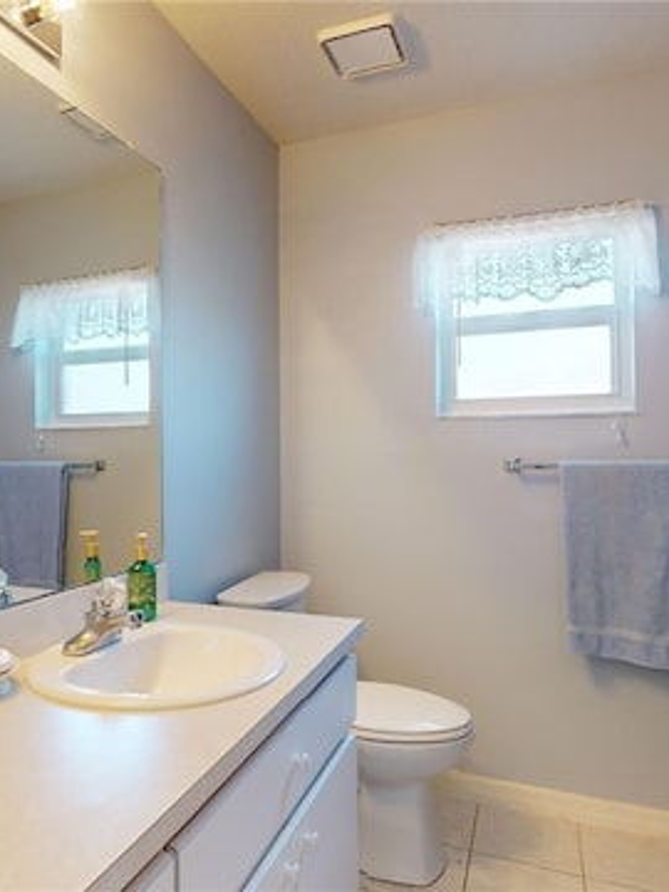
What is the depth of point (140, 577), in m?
1.488
